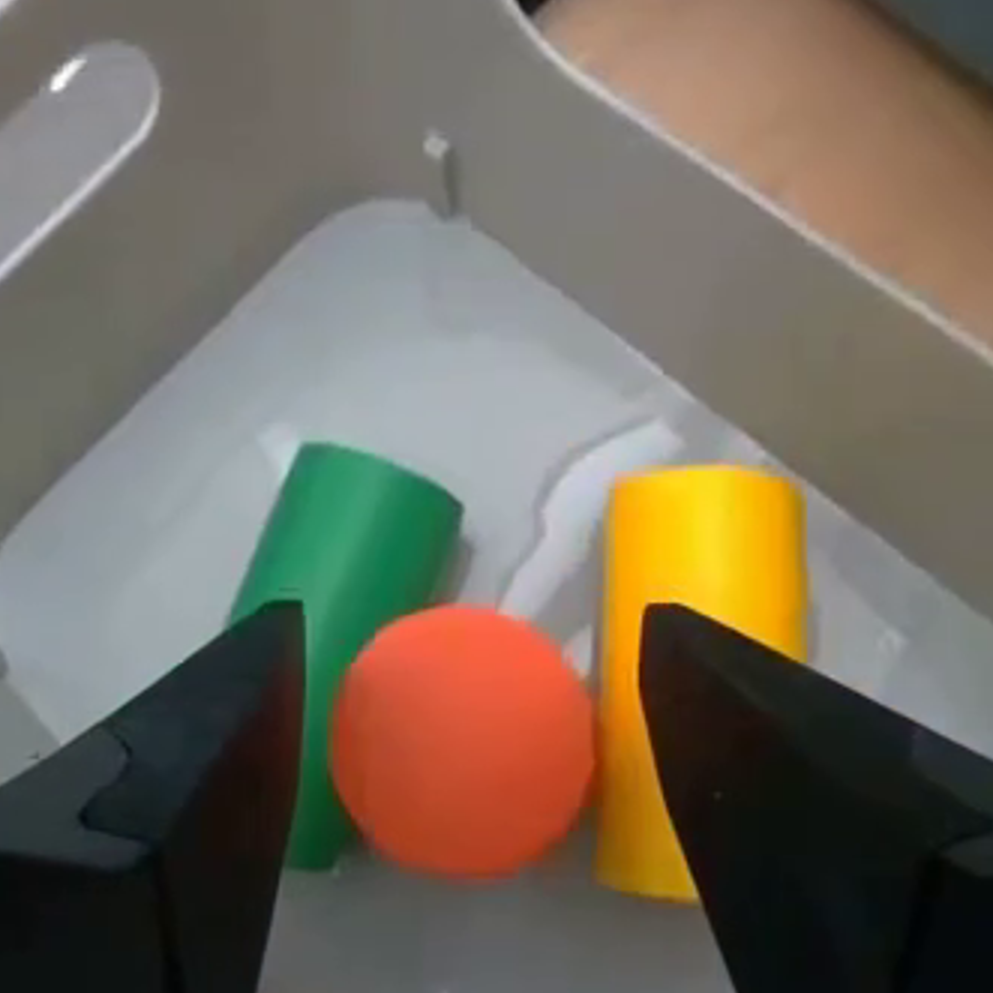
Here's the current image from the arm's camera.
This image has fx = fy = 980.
Sweeping the orange round block at (463, 736) away from the yellow cylinder at (709, 547) means moving it which way in the image, right or left?
[1] right
[2] left
-> [2]
If this image were split down the middle into two tiles, which tile would hold the yellow cylinder at (709, 547), right or left?
[1] left
[2] right
-> [2]
